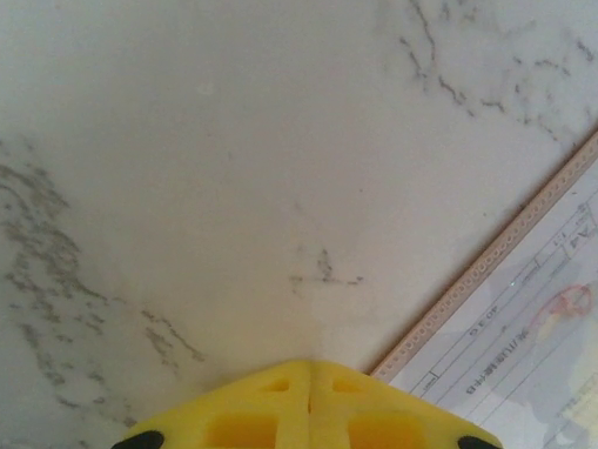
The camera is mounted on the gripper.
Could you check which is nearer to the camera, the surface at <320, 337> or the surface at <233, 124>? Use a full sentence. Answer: Looking at the surface at <320, 337> and the surface at <233, 124>, what sits nearer the lens is the surface at <233, 124>.
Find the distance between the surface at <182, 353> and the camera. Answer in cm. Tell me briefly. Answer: The surface at <182, 353> sits 7.4 centimeters from the camera.
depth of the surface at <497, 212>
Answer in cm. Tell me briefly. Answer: The surface at <497, 212> is at a depth of 9.2 centimeters.
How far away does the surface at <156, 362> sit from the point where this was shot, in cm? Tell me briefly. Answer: The surface at <156, 362> is at a depth of 7.3 centimeters.
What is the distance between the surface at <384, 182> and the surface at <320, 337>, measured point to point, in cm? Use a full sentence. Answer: The actual distance between the surface at <384, 182> and the surface at <320, 337> is close to 3.2 centimeters.
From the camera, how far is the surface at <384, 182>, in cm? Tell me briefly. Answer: The scene depth at the surface at <384, 182> is 7.6 centimeters.
